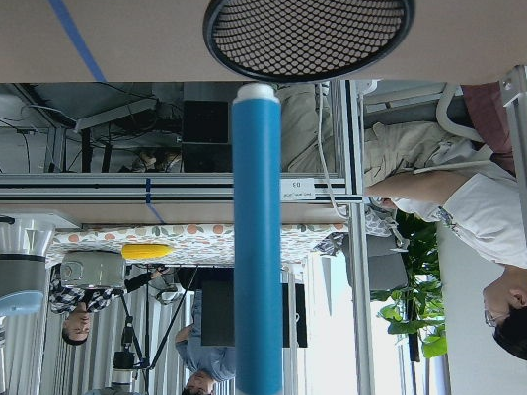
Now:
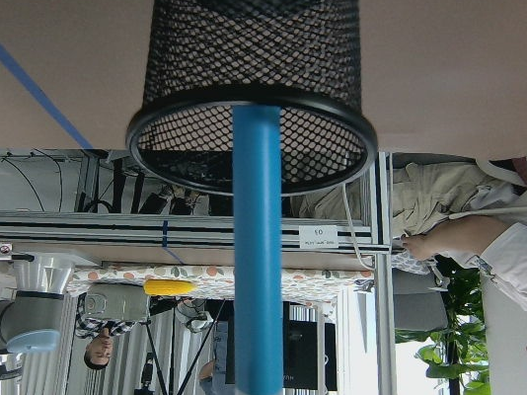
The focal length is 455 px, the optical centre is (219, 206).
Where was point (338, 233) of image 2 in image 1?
[315, 185]
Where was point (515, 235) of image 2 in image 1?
[476, 185]
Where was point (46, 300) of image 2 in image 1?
[29, 262]
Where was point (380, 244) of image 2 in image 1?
[354, 194]
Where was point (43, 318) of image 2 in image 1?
[27, 280]
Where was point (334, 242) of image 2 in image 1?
[311, 194]
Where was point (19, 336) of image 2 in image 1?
[3, 297]
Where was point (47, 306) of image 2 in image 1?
[30, 268]
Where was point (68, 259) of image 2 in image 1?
[49, 221]
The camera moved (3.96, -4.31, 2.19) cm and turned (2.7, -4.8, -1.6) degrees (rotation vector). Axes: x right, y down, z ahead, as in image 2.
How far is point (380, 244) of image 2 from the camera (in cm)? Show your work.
In image 1: (354, 194)
Lens distortion: small
With the camera's turn undone = (354, 194) rotated by (-2.7, 4.8, 1.6) degrees = (397, 220)
Disparity in y = 220 - 244 = -24 px
Pixels from centre = 220 - 206 = 14 px
Depth = (focal length × move down - pixels from centre × move ahead) / disparity = (455 × (-4.31) - 14 × 2.19) / (-24) = (-1961.05 - 30.66) / (-24) = -1991.71 / (-24) = 83.0 cm
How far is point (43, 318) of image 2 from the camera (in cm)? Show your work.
In image 1: (27, 280)
Lens distortion: small
With the camera's turn undone = (27, 280) rotated by (-2.7, 4.8, 1.6) degrees = (67, 295)
Disparity in x = 67 - 43 = 24 px
Pixels from centre = 67 - 219 = -152 px
Depth = (focal length × move right - pixels from centre × move ahead) / disparity = (455 × 3.96 - (-152) × 2.19) / 24 = (1801.8 - (-332.88)) / 24 = 2134.68 / 24 = 88.9 cm
